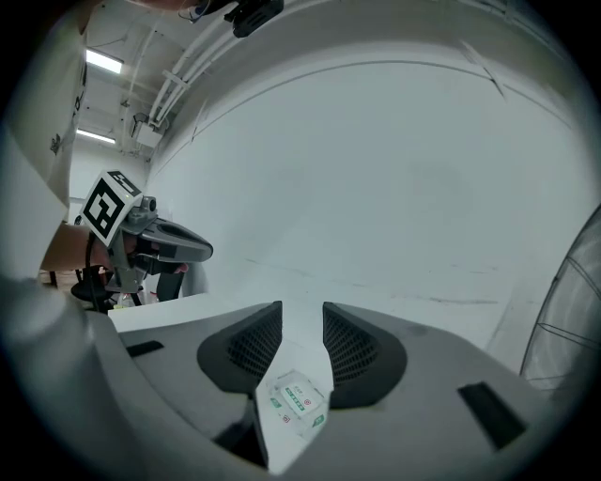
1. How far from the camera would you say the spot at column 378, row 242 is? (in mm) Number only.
424
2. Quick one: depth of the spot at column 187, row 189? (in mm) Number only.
1107
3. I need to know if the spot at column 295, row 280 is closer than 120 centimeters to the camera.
yes
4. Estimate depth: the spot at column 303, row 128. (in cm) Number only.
57.0
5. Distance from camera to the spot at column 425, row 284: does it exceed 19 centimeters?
yes
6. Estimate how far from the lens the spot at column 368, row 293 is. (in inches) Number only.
16.8
